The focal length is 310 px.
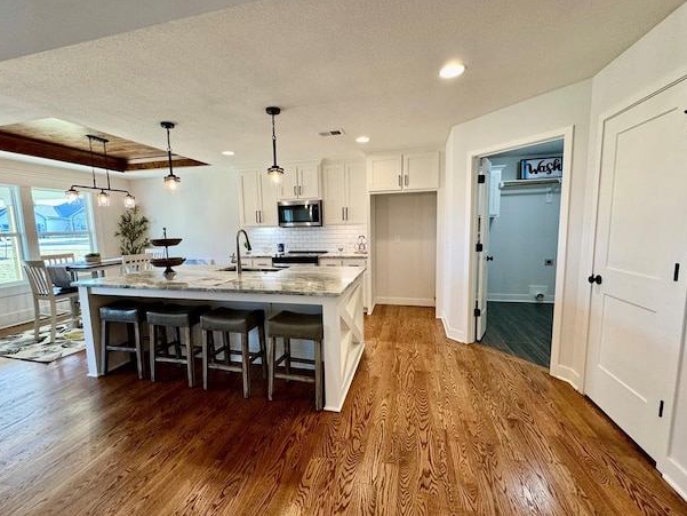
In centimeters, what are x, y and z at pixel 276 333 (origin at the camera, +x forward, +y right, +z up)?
(229, -51, -57)

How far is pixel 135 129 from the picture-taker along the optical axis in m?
3.18

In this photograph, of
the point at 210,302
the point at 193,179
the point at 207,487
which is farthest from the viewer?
the point at 193,179

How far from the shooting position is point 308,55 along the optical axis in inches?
74.1

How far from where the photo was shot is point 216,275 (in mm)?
2904

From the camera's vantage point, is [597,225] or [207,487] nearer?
[207,487]

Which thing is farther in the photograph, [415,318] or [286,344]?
[415,318]

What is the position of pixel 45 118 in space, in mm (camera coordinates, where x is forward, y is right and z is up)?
(2960, -2952, 1376)

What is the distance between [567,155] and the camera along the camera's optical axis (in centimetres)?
251

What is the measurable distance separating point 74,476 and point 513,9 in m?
3.38

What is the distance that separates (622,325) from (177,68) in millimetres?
3371

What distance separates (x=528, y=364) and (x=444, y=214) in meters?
2.12

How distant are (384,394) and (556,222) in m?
4.27

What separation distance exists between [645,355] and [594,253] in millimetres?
753

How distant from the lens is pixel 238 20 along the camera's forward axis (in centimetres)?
154

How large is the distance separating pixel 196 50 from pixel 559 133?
107 inches

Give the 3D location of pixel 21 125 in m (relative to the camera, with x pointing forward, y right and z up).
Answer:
(3.47, -3.74, 1.53)

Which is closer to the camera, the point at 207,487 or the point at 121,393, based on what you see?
the point at 207,487

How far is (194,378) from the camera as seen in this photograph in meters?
2.71

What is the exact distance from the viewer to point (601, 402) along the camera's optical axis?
7.23 ft

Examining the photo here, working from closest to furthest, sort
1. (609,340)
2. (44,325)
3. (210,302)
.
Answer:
(609,340) → (210,302) → (44,325)

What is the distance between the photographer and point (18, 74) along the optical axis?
2017 mm

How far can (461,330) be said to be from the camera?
350 centimetres
